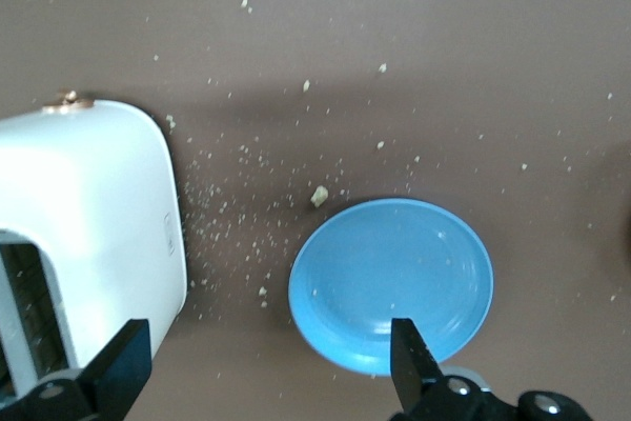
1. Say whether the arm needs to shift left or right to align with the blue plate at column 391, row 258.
Right.
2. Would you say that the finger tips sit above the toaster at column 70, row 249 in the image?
No.
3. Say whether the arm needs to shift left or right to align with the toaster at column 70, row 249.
Left.
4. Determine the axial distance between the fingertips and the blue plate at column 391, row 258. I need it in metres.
0.240m.
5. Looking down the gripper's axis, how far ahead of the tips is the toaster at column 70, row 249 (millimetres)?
77mm.
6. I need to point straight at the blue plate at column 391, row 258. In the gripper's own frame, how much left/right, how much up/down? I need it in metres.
0.103m to the right, then 0.044m down.
